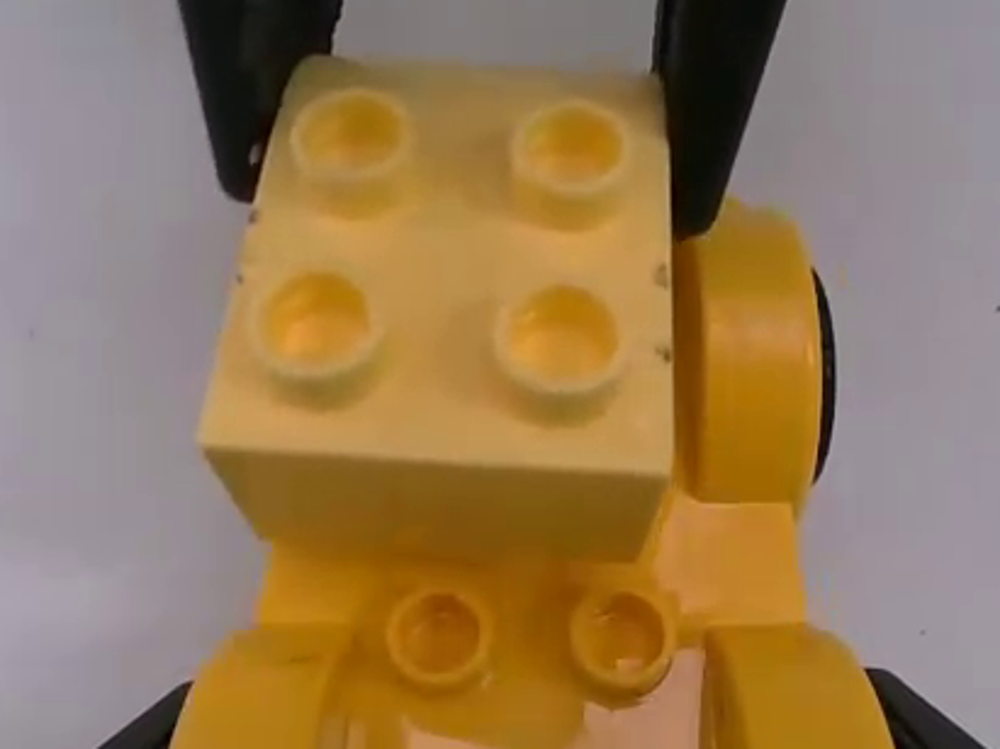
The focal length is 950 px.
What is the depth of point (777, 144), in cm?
14.3
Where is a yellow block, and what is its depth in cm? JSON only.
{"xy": [444, 383], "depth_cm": 6.9}
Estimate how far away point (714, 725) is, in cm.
8.2
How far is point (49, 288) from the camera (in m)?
0.13
